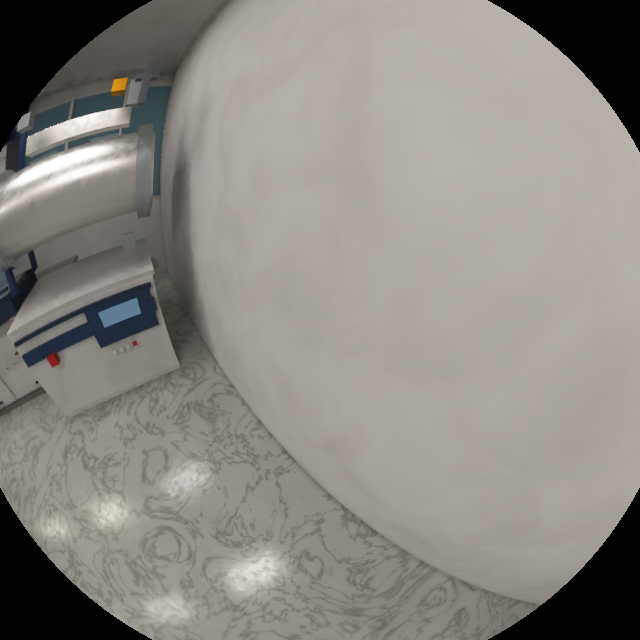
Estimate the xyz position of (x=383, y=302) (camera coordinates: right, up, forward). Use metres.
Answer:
(0.124, 0.034, 0.411)

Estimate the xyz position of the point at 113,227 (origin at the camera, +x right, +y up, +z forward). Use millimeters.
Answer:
(-2859, 1280, 1841)

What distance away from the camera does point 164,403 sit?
4.182ft

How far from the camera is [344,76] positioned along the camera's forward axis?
9.73 inches

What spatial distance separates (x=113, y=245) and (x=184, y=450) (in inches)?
115.90

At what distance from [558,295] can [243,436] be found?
1.603 m

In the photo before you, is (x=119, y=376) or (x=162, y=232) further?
(x=162, y=232)

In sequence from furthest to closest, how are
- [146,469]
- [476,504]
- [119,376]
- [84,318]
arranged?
1. [119,376]
2. [146,469]
3. [84,318]
4. [476,504]

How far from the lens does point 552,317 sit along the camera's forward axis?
18.7 cm

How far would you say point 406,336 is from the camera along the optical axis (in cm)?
39.7

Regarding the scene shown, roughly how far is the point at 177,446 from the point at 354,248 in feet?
5.092

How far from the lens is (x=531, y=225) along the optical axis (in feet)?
0.582

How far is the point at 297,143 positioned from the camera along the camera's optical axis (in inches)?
16.01

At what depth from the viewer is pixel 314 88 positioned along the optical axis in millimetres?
303

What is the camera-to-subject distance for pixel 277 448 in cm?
123.8

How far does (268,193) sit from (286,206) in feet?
0.320

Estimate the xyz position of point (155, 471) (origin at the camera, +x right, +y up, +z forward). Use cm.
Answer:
(-104.6, -96.4, 85.9)

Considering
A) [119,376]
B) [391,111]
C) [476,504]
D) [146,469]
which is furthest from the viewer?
[119,376]

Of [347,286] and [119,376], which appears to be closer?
[347,286]

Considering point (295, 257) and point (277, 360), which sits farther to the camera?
point (277, 360)

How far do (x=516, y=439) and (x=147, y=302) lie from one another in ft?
5.822

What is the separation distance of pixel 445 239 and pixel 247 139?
2.275 feet

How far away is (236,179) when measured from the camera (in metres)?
0.640
